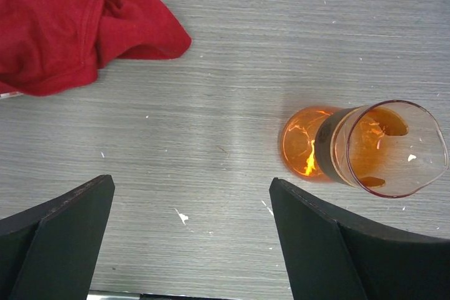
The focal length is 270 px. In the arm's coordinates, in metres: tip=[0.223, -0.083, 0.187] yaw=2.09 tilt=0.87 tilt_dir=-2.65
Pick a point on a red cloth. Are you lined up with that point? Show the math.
Red cloth: at (31, 47)
Where the gripper would land if lowered vertically: (187, 166)
Gap right in the picture ≈ -0.161 m
Gap up in the picture ≈ 0.125 m
Picture right, in the arm's axes = (cos(yaw), sin(yaw)) = (cos(2.09), sin(2.09)) = (-0.496, 0.868)
Picture up, in the arm's axes = (-sin(yaw), cos(yaw)) = (-0.868, -0.496)
Move = gap right · picture right + gap up · picture up = -0.161 · (-0.496, 0.868) + 0.125 · (-0.868, -0.496) = (-0.029, -0.202) m
Goal = tip + move = (0.223, -0.083) + (-0.029, -0.202) = (0.194, -0.285) m
Length of the move = √((-0.029)² + (-0.202)²) = 0.204 m
Lined up (within 0.02 m)? 0.204 ≥ 0.02, so no
